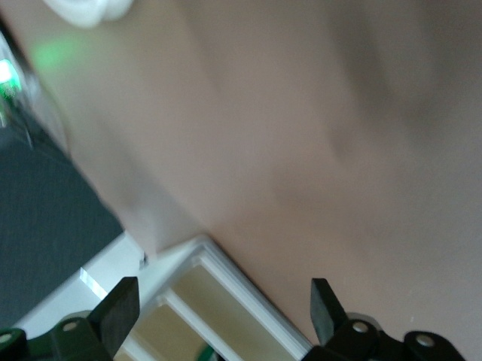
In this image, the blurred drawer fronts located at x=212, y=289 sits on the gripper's left.
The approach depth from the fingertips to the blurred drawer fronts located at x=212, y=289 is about twenty-three centimetres.
